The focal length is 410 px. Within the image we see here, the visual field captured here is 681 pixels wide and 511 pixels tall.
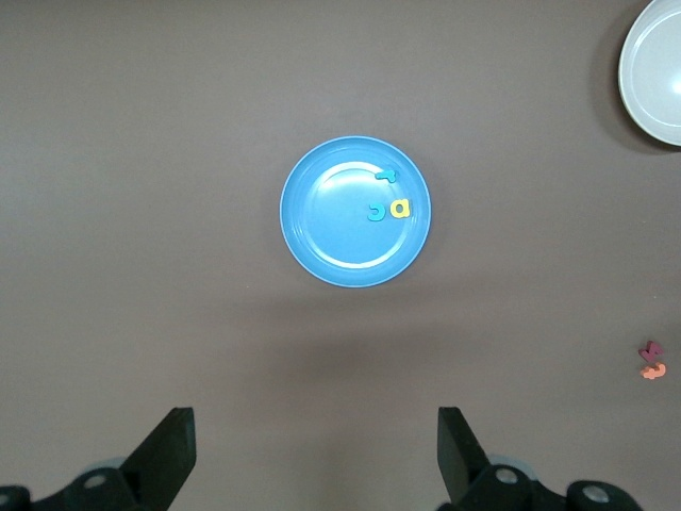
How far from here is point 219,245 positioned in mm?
577

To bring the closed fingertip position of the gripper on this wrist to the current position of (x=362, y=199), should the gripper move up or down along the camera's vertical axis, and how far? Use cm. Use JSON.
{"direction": "up", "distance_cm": 14.4}

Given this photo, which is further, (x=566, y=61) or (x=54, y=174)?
(x=54, y=174)

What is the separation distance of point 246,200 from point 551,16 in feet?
1.510

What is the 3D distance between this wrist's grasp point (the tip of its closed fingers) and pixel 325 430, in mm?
487

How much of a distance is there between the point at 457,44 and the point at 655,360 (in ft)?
1.695

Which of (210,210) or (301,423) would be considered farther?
(301,423)

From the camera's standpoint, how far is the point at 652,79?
520 millimetres

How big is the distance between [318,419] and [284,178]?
35.4cm

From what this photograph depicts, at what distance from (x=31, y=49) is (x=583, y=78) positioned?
2.388 ft

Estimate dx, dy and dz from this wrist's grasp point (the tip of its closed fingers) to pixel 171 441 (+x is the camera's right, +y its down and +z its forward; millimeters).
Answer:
(-44, -5, -35)

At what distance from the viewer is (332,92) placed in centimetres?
54.1

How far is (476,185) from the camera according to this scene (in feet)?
1.814

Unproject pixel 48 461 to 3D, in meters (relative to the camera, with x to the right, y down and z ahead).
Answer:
(-0.459, 0.312, 0.635)

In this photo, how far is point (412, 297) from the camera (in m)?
0.578

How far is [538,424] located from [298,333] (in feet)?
1.233

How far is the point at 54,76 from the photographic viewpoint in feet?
1.805

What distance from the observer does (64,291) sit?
594 mm

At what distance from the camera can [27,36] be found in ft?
1.785

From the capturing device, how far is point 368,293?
0.579 metres

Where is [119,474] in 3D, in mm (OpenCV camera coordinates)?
(-58, 55, 106)

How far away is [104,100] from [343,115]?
1.061ft

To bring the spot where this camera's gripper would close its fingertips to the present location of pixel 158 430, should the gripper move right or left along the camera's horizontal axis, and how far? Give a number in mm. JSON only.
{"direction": "left", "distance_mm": 49}

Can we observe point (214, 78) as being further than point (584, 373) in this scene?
No

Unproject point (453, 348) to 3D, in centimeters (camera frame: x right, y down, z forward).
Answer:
(15.7, 12.6, 58.7)
